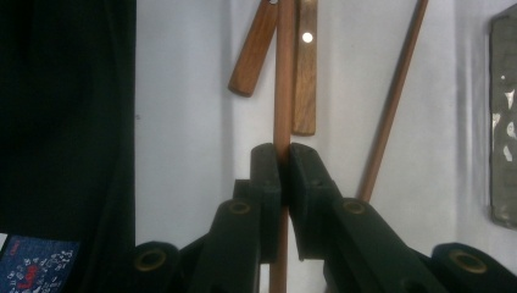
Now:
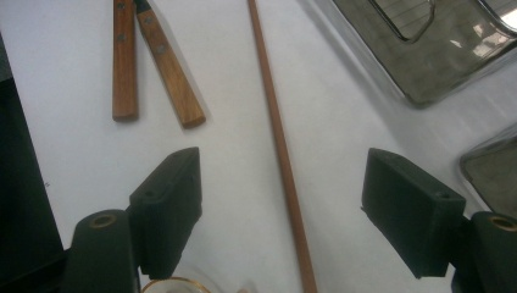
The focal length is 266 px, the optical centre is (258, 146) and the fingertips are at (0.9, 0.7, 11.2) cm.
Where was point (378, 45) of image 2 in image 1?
[498, 148]
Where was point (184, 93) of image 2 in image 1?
[309, 101]
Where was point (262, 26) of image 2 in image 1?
[411, 62]
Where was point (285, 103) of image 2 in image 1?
[388, 155]
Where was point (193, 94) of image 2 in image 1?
[315, 105]
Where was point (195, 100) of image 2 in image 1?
[315, 113]
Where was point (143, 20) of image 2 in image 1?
out of view
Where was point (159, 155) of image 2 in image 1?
[254, 144]
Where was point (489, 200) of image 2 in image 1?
out of view
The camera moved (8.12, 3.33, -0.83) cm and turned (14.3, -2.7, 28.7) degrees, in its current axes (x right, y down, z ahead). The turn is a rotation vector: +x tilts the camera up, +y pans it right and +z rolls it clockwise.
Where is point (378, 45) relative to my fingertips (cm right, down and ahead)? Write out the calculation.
Match in image 1: (498, 148)
Lens distortion: small
Corrected for the turn = (498, 148) rotated by (-14.3, 2.7, -28.7) degrees = (502, 91)
Parallax in x = 502 - 378 = 124 px
Pixels from centre = 502 - 258 = 244 px
Depth = (focal length * move right - pixels from centre * move ahead) / parallax = (266 * 8.12 - 244 * (-0.83)) / 124 = (2159.92 - (-202.52)) / 124 = 2362.44 / 124 = 19.1 cm
Right of the camera ≈ 8.7 cm
Down from the camera ≈ -7.3 cm
From the fingertips = (right, down, depth) - fingertips = (8.7, -7.3, 19.1) - (0.9, 0.7, 11.2) = (7.8, -8.0, 7.9) cm
If I closed now, would that point be between the fingertips? no
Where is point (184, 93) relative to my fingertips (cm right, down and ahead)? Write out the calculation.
Match in image 1: (309, 101)
Lens distortion: small
Corrected for the turn = (309, 101) rotated by (-14.3, 2.7, -28.7) degrees = (309, 143)
Parallax in x = 309 - 184 = 125 px
Pixels from centre = 309 - 258 = 51 px
Depth = (focal length * move right - pixels from centre * move ahead) / parallax = (266 * 8.12 - 51 * (-0.83)) / 125 = (2159.92 - (-42.33)) / 125 = 2202.25 / 125 = 17.6 cm
Right of the camera = (x - centre x) * depth / focal length = (184 - 258) * 17.6 / 266 = -4.9 cm
Down from the camera = (y - centre y) * depth / focal length = (93 - 146) * 17.6 / 266 = -3.5 cm
From the fingertips = (right, down, depth) - fingertips = (-4.9, -3.5, 17.6) - (0.9, 0.7, 11.2) = (-5.8, -4.2, 6.4) cm
If I closed now, would that point be between the fingertips? no
